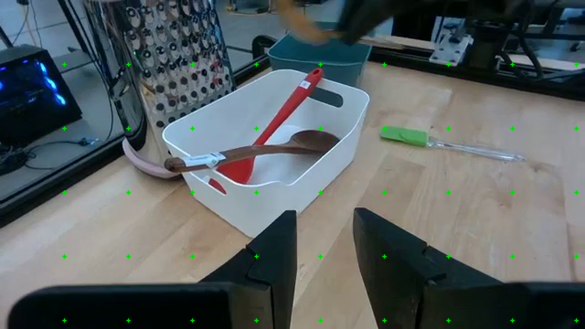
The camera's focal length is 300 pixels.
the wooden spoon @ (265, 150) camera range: 30.2 centimetres
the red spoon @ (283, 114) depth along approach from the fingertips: 25.0 centimetres
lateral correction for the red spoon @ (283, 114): left by 2.4 centimetres
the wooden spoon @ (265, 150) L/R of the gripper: left
